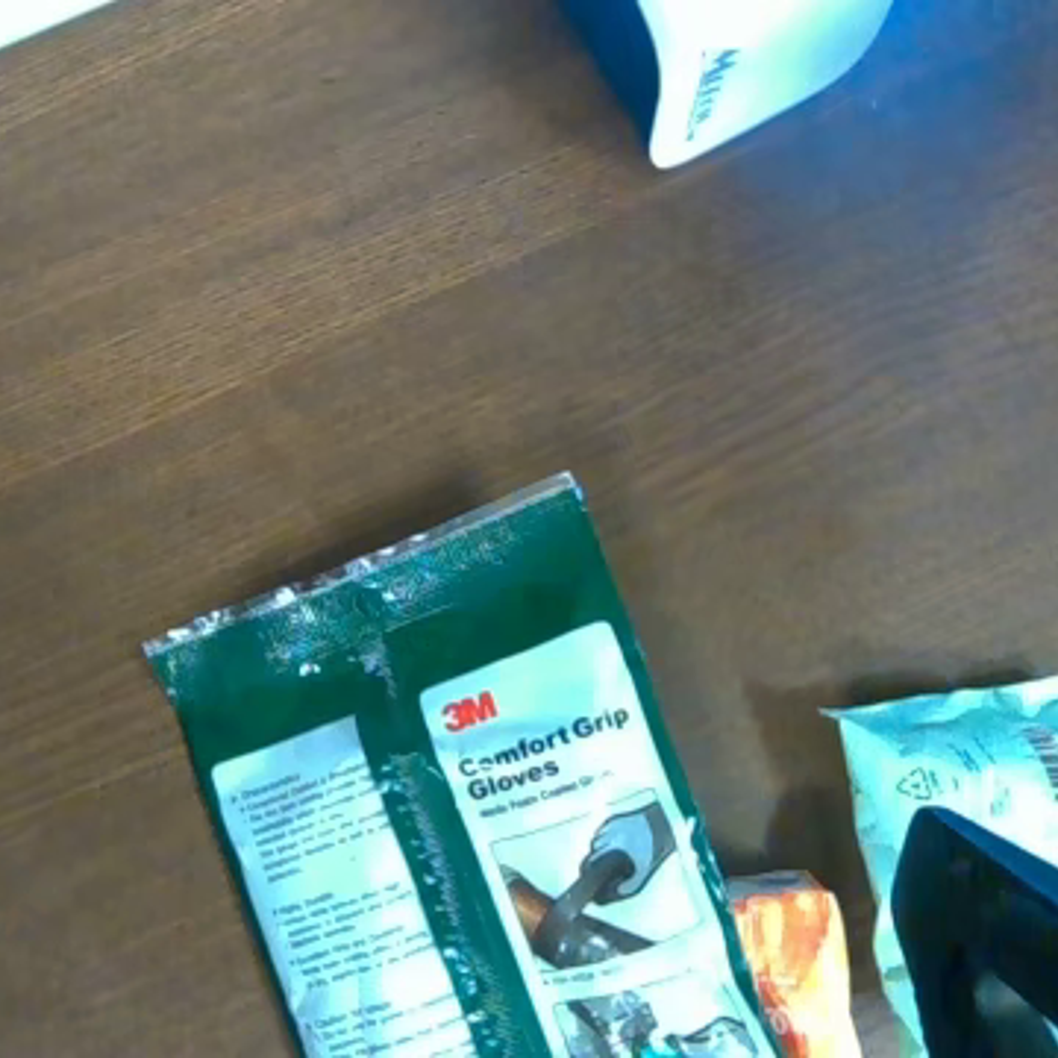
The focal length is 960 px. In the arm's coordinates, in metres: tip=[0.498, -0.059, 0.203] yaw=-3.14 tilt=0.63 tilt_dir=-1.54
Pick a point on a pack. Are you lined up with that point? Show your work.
Pack: at (465, 841)
Spot straight below the gripper: (438, 755)
Error right in the image ≈ 0.008 m
Error up in the image ≈ -0.024 m
Image right, in the arm's axes = (cos(yaw), sin(yaw)) = (cos(-3.14), sin(-3.14)) = (-1.000, -0.002)
Image up, in the arm's axes = (-sin(yaw), cos(yaw)) = (0.002, -1.000)
Move = error right × image right + error up × image up = 0.008 × (-1.000, -0.002) + (-0.024) × (0.002, -1.000) = (-0.008, 0.024) m
Target = tip + move = (0.498, -0.059) + (-0.008, 0.024) = (0.490, -0.035) m
Distance to move = √((-0.008)² + 0.024²) = 0.025 m
Lined up (within 0.02 m)? 0.025 ≥ 0.02, so no
